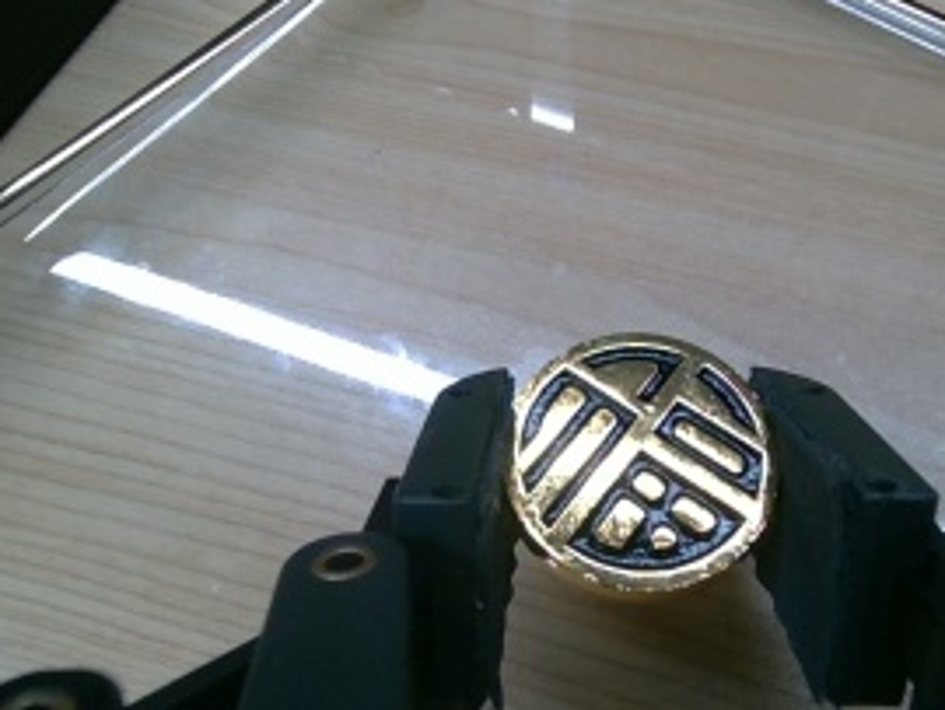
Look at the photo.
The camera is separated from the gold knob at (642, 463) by 8.5 cm.
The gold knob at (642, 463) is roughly 2.9 cm across.
